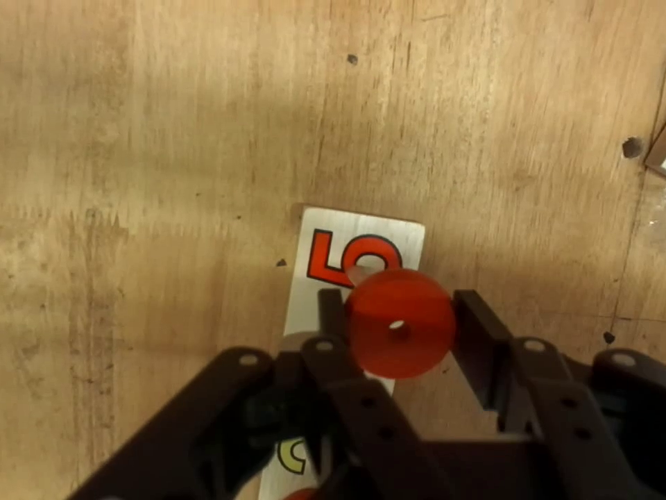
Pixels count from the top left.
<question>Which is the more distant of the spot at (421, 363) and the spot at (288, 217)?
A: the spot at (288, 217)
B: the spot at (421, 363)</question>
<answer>A</answer>
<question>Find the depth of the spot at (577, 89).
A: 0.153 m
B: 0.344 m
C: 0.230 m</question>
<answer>C</answer>
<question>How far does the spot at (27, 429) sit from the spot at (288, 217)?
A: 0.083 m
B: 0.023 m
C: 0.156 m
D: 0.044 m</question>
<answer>C</answer>
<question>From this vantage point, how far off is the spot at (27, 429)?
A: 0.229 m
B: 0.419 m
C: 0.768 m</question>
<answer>A</answer>
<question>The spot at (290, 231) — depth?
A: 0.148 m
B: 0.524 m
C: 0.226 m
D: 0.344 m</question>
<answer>C</answer>
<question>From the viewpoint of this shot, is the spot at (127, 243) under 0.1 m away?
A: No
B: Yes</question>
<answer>A</answer>
